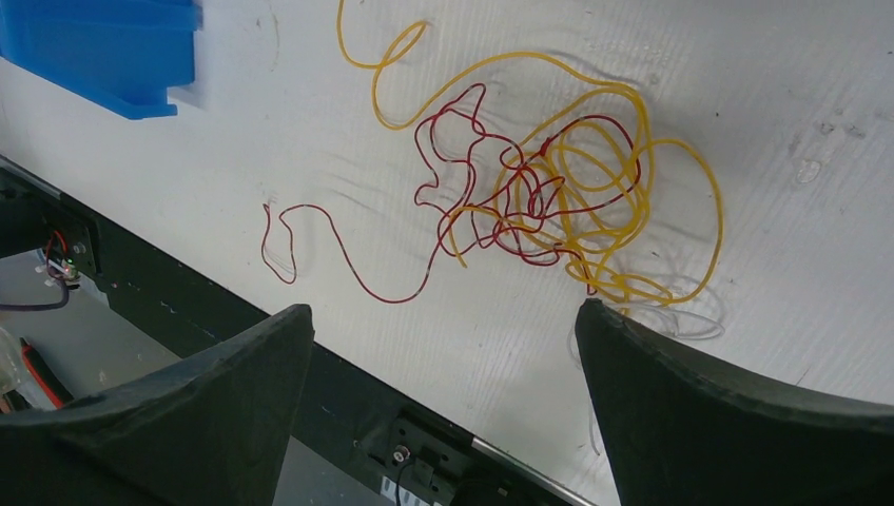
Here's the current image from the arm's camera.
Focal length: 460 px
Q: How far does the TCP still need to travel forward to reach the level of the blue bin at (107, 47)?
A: 196 mm
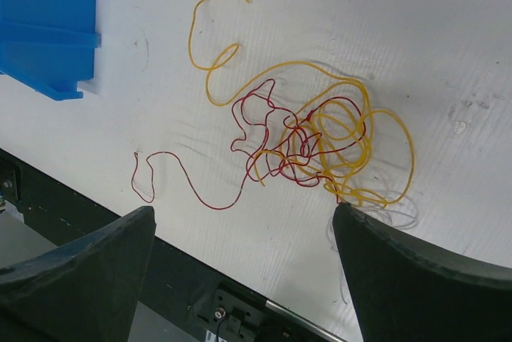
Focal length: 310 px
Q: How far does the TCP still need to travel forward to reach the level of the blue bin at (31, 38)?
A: 203 mm
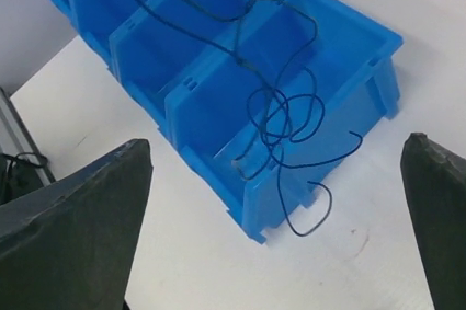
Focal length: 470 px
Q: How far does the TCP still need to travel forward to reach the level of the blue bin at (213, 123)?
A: 239 mm
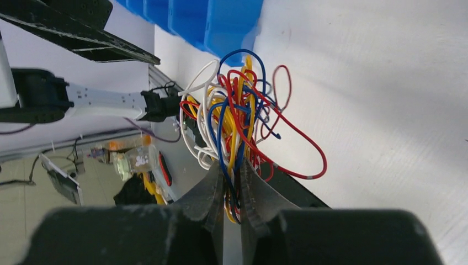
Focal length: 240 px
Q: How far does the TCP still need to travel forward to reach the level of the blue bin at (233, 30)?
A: 314 mm
